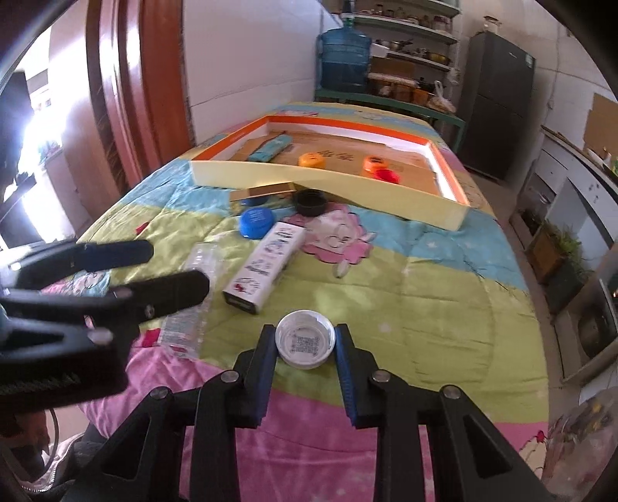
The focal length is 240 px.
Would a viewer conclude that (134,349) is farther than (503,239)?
No

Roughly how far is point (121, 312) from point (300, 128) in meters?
0.411

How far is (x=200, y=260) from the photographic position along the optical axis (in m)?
0.148

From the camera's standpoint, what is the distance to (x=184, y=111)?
30.8 cm

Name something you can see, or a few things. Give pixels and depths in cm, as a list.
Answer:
- white round lid (305, 339): 11.6 cm

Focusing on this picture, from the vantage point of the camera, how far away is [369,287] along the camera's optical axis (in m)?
0.156

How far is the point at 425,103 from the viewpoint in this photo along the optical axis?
910 mm

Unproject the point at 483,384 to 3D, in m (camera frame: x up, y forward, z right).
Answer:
(-0.073, 0.106, 0.112)

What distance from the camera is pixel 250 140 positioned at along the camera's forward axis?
0.327m

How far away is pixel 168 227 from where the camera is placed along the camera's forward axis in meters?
0.196

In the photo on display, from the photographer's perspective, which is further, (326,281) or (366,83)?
(366,83)

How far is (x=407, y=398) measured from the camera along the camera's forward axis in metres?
0.064

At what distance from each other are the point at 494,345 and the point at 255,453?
166 millimetres

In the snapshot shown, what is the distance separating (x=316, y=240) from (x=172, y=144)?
0.336 m

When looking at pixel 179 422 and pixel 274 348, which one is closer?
pixel 179 422

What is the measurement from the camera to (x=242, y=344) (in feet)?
0.419

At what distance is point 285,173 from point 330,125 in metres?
0.224

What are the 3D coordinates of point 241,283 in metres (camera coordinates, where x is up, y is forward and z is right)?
(-0.008, 0.144, -0.040)
